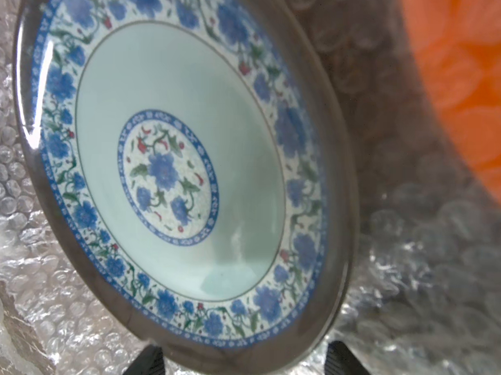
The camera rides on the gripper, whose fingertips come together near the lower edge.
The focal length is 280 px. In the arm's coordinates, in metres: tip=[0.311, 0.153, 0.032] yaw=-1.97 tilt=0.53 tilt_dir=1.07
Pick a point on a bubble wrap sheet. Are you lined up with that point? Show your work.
Bubble wrap sheet: at (497, 345)
Spot straight below the gripper: (261, 332)
Error right in the picture ~ 0.065 m
Error up in the picture ~ 0.021 m (measured in the arm's xy plane; from this camera angle, the point appears below the landing spot)
Picture right, in the arm's axes = (cos(yaw), sin(yaw)) = (cos(-1.97), sin(-1.97)) = (-0.389, -0.921)
Picture up, in the arm's axes = (-sin(yaw), cos(yaw)) = (0.921, -0.389)
Move = error right * picture right + error up * picture up = 0.065 * (-0.389, -0.921) + 0.021 * (0.921, -0.389) = (-0.006, -0.068) m
New position = tip + move = (0.311, 0.153) + (-0.006, -0.068) = (0.305, 0.085) m
Distance to move = sqrt((-0.006)**2 + (-0.068)**2) = 0.068 m
Lined up (within 0.02 m)? 0.068 >= 0.02, so no
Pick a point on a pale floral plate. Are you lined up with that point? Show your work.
Pale floral plate: at (186, 154)
Spot straight below the gripper: (261, 332)
Error right in the picture ~ -0.037 m
Error up in the picture ~ 0.058 m
Picture right, in the arm's axes = (cos(yaw), sin(yaw)) = (cos(-1.97), sin(-1.97)) = (-0.389, -0.921)
Picture up, in the arm's axes = (-sin(yaw), cos(yaw)) = (0.921, -0.389)
Move = error right * picture right + error up * picture up = -0.037 * (-0.389, -0.921) + 0.058 * (0.921, -0.389) = (0.068, 0.012) m
New position = tip + move = (0.311, 0.153) + (0.068, 0.012) = (0.379, 0.165) m
Distance to move = sqrt(0.068**2 + 0.012**2) = 0.069 m
Lined up (within 0.02 m)? 0.069 >= 0.02, so no
